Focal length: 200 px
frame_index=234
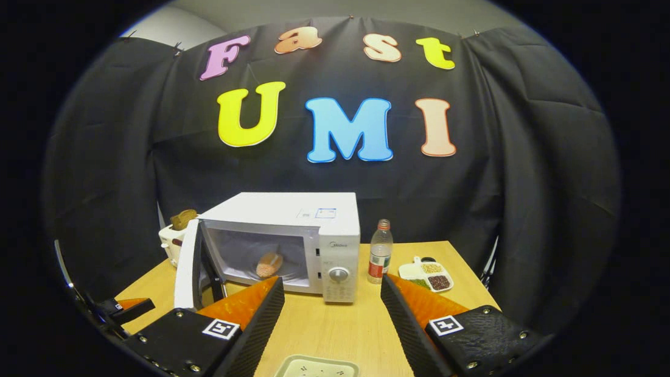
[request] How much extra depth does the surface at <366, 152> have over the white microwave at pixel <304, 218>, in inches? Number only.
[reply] 12
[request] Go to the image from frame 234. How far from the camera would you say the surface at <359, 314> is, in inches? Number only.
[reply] 15
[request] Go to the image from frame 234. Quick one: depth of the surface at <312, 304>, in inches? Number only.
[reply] 16
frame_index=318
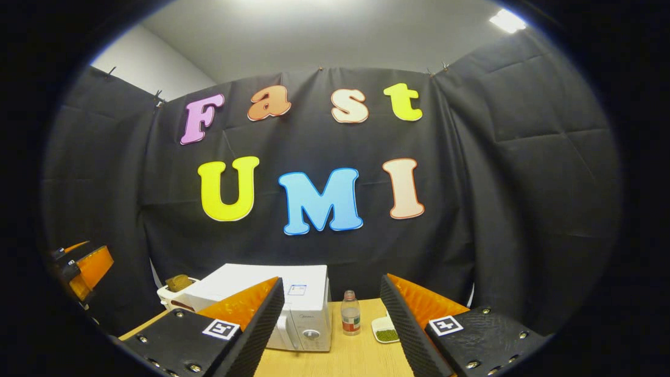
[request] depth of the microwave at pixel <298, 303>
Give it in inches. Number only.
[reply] 15
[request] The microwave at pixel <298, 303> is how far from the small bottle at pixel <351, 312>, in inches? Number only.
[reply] 8
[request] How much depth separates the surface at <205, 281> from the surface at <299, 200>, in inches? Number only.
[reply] 14
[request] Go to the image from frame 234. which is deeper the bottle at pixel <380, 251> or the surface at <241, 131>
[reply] surface at <241, 131>
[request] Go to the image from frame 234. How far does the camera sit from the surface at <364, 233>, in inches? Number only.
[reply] 30
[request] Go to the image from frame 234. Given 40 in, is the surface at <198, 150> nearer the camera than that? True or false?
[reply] true
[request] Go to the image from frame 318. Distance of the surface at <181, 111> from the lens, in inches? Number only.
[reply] 33
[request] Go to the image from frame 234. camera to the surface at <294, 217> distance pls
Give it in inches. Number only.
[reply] 17
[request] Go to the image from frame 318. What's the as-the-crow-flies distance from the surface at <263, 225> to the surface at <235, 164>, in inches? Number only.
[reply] 14
